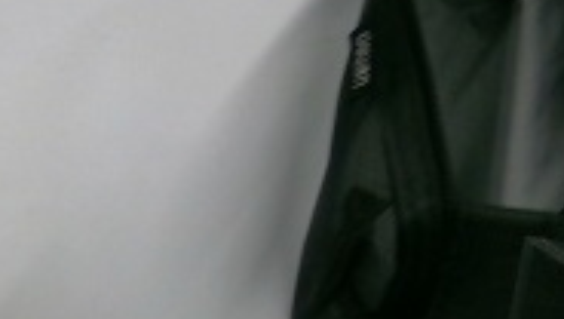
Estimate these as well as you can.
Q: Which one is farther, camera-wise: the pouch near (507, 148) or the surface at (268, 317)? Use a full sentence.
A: In this photo, of the pouch near (507, 148) and the surface at (268, 317), the more distant one is the pouch near (507, 148).
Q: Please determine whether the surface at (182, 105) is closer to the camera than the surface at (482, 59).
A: Yes.
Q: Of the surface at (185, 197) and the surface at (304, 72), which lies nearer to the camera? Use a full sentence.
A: For the surface at (185, 197) versus the surface at (304, 72), closer to the camera is the surface at (185, 197).
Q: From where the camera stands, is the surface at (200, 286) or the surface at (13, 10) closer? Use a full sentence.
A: Measured from the camera, the closer of the surface at (200, 286) and the surface at (13, 10) is the surface at (200, 286).
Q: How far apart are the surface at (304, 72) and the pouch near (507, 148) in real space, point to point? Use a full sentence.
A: The surface at (304, 72) and the pouch near (507, 148) sit about 78 millimetres from each other.
